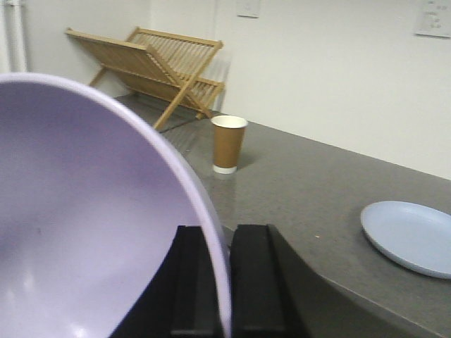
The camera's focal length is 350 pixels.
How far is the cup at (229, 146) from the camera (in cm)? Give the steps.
Actual span ≈ 15.1 cm
Edge pixels: (229, 115), (229, 173)
Span in pixels = 173 - 115 = 58 px
Depth = focal length × actual span / span in pixels = 350 × 15.1 / 58 = 91.1 cm
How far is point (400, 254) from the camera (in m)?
0.630
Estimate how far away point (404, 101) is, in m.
0.975
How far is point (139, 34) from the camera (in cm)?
145.9
